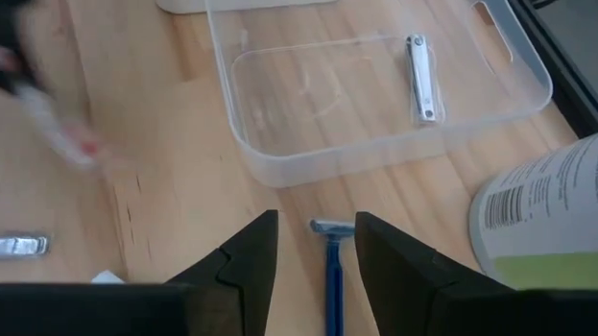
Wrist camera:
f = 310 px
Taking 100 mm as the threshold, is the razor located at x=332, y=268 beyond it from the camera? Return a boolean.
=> true
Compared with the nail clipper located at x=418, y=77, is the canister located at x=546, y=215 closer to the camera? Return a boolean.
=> true
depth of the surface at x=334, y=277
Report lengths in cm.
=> 21.2 cm
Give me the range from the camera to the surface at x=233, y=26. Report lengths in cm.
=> 27.4 cm
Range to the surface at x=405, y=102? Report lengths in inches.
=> 10.6 in
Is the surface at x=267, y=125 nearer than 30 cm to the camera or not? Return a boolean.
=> true
